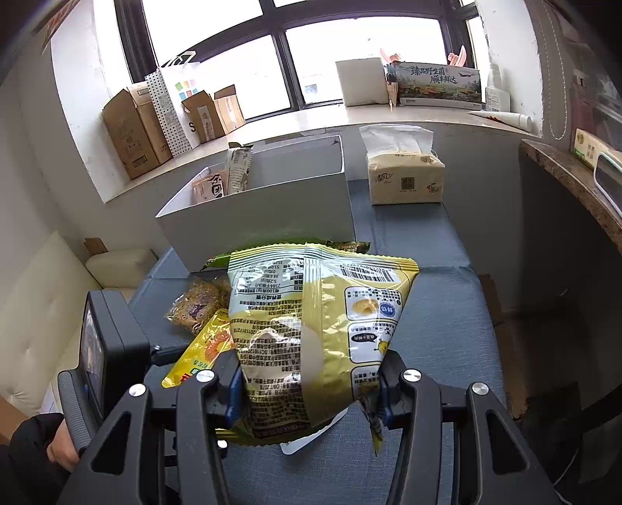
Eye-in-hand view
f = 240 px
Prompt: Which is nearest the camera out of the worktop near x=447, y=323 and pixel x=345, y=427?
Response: pixel x=345, y=427

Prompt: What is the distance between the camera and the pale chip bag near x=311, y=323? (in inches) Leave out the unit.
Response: 3.6

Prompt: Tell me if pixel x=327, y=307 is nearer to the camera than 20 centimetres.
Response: Yes.

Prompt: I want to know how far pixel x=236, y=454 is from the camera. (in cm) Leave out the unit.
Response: 16.6

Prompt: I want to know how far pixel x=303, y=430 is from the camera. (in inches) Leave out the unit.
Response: 3.2

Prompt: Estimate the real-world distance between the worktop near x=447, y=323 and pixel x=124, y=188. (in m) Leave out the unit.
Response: 1.054

